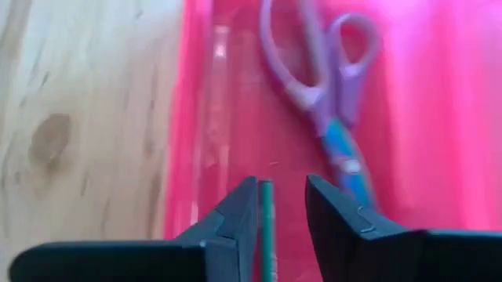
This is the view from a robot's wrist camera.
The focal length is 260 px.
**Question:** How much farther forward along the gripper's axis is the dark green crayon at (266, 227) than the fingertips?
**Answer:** Close to 0.5 in.

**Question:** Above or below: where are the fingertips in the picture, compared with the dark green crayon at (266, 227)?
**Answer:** In the picture, the fingertips are above the dark green crayon at (266, 227).

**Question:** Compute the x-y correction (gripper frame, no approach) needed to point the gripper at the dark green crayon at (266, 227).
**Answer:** You'd move 0.2 in left and 1.3 in down.

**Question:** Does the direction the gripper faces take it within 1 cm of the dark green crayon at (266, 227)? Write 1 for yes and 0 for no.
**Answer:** 0

